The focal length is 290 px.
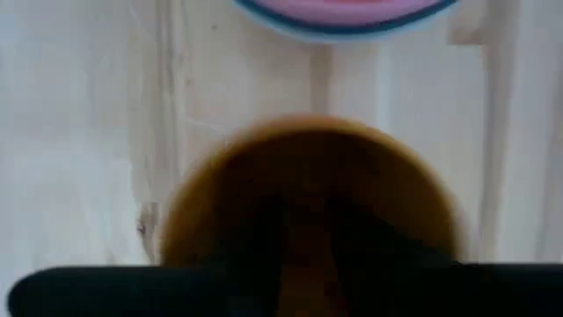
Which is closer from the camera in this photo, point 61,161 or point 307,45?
point 307,45

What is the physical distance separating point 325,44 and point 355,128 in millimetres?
60

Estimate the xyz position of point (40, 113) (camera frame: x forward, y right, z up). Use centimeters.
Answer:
(21.2, -18.0, 3.3)

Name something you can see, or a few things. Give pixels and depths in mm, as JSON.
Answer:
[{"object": "nested bowls", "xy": [343, 17], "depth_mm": 101}]

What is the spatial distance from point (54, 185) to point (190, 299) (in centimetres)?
24.7

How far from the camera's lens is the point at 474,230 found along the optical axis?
0.659 feet

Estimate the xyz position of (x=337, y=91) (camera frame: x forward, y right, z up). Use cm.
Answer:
(19.5, 3.9, 4.5)

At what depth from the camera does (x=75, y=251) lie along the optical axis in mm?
226

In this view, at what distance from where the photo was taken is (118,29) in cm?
20.0

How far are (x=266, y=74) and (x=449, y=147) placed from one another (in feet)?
0.443

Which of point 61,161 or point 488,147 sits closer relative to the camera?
point 488,147

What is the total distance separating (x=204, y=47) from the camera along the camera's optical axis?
0.197 metres

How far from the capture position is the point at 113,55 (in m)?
0.203

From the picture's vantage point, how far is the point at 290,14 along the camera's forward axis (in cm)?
10.4

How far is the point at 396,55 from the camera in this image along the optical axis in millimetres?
189

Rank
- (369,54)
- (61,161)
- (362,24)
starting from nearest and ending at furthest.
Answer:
(362,24) → (369,54) → (61,161)

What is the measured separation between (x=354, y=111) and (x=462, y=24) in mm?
87

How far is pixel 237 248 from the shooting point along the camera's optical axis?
0.064m
